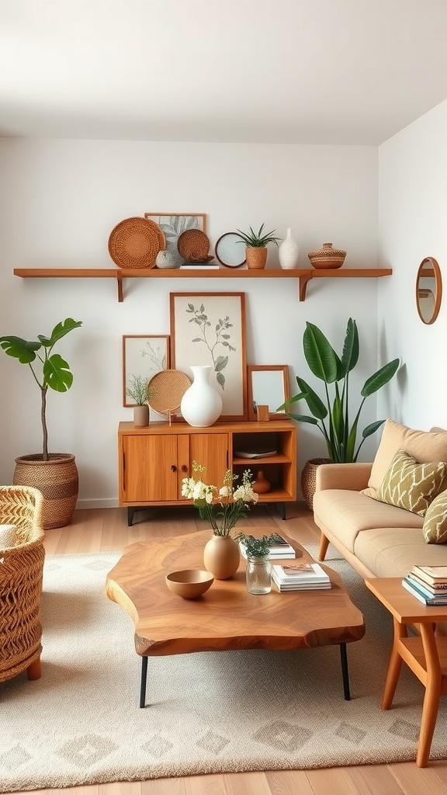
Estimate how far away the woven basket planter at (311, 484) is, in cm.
505.9
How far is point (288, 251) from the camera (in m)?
5.008
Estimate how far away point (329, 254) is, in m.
5.008
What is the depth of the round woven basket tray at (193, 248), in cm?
509.4
